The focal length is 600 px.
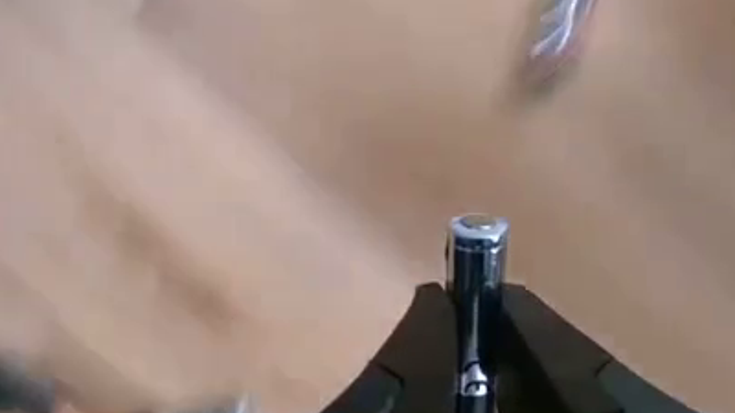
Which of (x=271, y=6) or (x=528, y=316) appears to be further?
(x=271, y=6)

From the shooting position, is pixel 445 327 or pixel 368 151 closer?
pixel 445 327

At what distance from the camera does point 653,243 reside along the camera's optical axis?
0.622ft

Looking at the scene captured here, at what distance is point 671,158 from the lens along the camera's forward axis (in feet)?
0.61

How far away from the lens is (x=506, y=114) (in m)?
0.19

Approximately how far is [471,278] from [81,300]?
0.16m

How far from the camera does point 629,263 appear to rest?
19.1cm

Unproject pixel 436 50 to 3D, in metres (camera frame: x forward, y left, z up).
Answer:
(0.187, -0.022, 0.049)

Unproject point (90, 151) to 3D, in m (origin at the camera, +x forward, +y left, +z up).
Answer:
(0.200, 0.088, 0.018)

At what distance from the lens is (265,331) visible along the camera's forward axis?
0.668ft

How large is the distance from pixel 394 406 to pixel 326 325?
0.14 meters

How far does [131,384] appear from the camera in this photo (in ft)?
0.69

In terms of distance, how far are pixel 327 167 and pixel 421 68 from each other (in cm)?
4.3

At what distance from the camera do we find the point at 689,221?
0.616ft

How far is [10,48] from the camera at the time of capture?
198mm

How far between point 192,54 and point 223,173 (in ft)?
0.13

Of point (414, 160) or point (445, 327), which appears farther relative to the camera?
point (414, 160)

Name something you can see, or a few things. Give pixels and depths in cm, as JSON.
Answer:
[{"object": "silvery battery", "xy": [476, 254], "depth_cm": 9.1}]
